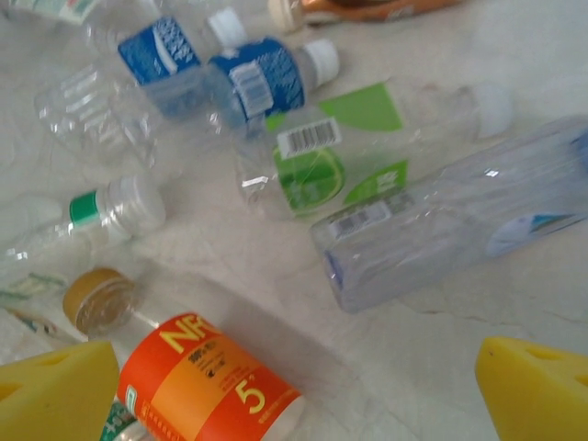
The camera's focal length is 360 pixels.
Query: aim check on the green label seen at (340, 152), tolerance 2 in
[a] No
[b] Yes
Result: b
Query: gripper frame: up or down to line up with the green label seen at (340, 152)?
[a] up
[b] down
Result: a
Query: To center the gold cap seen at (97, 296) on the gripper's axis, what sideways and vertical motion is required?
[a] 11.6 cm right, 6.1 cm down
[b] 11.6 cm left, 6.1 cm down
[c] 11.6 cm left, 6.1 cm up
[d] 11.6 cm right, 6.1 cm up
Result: b
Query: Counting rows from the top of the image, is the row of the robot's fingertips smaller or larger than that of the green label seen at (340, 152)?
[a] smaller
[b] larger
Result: b
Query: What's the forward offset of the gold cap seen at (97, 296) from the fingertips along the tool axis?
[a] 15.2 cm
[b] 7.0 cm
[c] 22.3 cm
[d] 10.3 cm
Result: d
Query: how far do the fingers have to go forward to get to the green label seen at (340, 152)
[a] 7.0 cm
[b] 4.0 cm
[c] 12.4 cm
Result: c
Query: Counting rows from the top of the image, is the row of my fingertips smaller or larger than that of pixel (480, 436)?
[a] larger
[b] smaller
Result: b
